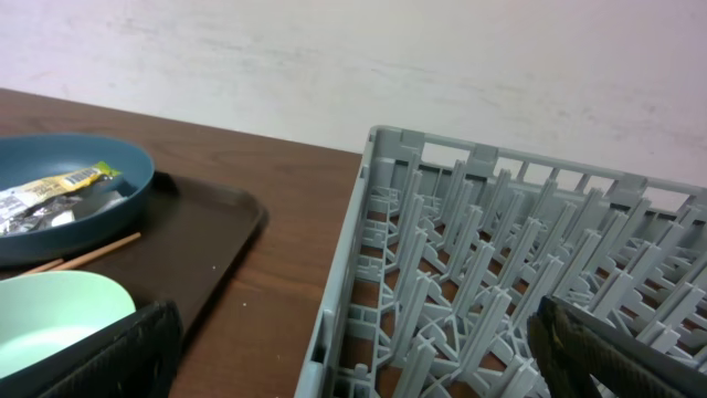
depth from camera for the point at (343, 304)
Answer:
I'd say 23.2 centimetres.
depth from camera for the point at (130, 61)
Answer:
I'd say 59.0 centimetres.
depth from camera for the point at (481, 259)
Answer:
I'd say 28.8 centimetres.
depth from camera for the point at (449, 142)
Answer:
I'd say 44.9 centimetres.
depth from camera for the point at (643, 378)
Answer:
I'd say 6.1 centimetres.
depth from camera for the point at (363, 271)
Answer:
I'd say 34.3 centimetres.
